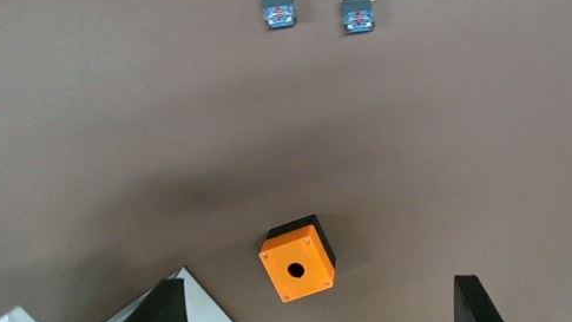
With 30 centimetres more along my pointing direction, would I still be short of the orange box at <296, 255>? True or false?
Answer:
True
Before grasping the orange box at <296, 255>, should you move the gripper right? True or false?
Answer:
False
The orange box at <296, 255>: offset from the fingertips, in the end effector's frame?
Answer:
Left: 5.4 centimetres, down: 16.2 centimetres, forward: 40.2 centimetres
